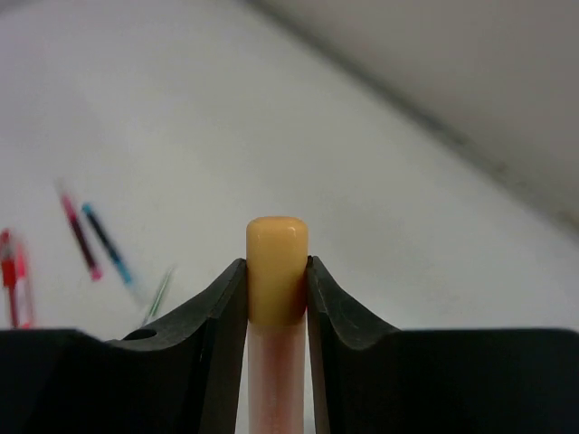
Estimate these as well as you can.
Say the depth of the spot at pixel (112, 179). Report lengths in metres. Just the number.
0.415
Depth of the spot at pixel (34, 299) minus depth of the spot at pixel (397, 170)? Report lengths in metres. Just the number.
-0.073
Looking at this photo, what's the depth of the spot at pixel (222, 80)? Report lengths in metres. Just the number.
0.485
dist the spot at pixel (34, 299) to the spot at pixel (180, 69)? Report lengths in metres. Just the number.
0.337
